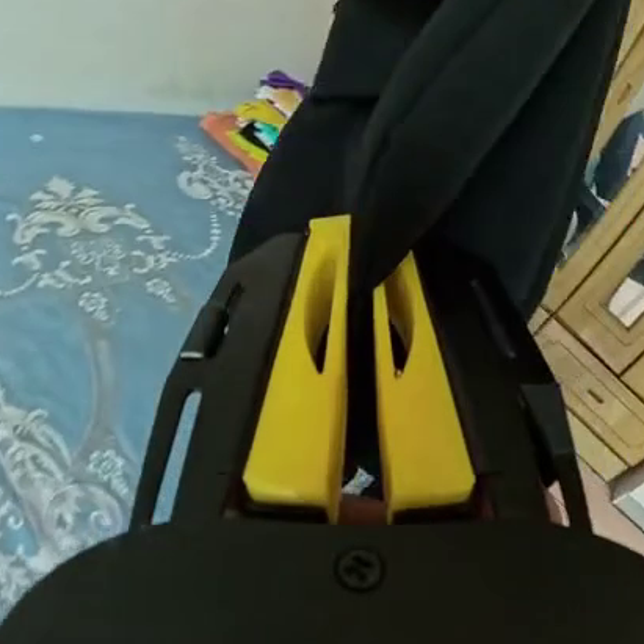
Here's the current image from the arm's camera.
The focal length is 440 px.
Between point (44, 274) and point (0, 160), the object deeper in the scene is point (0, 160).
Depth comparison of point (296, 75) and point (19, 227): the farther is point (296, 75).
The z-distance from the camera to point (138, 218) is 663mm.
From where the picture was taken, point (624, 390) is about 1314mm away.
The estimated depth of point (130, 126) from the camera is 834mm.
